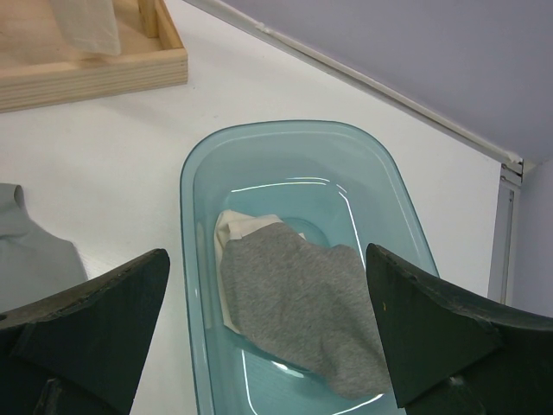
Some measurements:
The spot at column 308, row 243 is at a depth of 0.357 m.
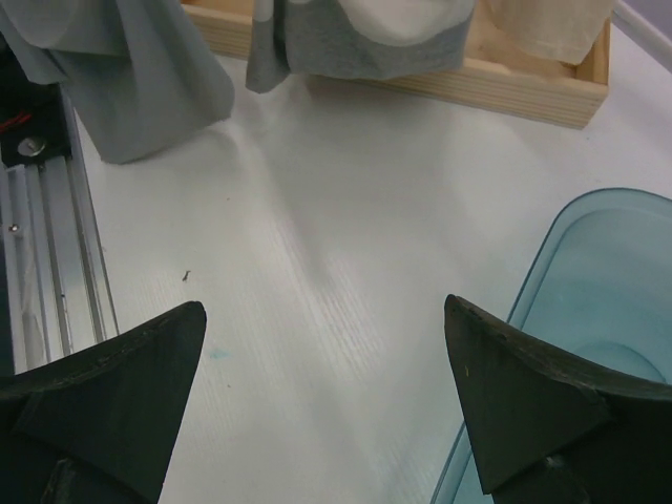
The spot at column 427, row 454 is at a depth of 0.325 m.
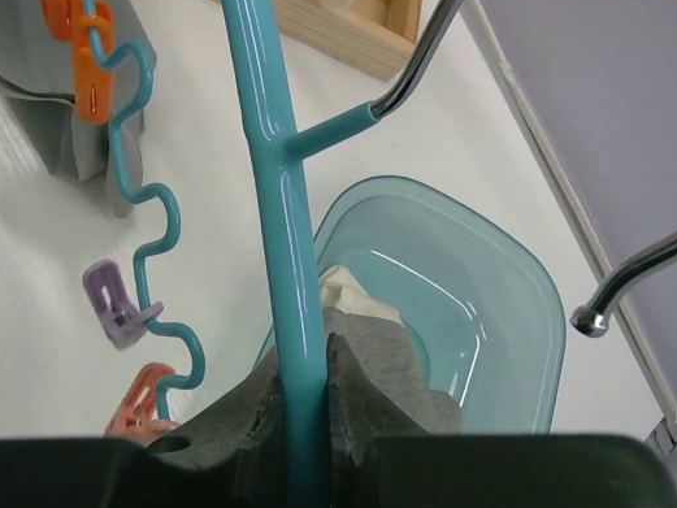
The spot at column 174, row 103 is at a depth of 0.443 m.
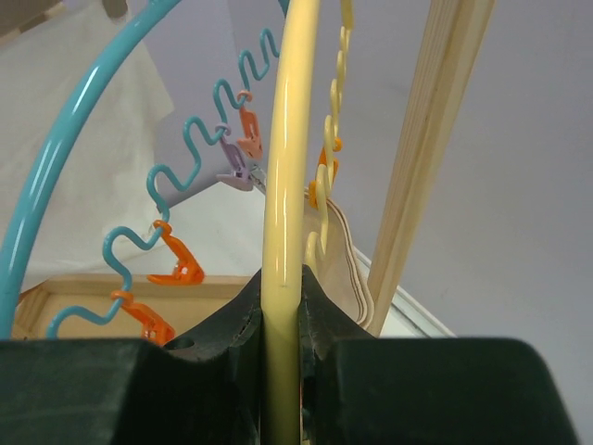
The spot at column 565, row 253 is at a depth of 0.374 m.
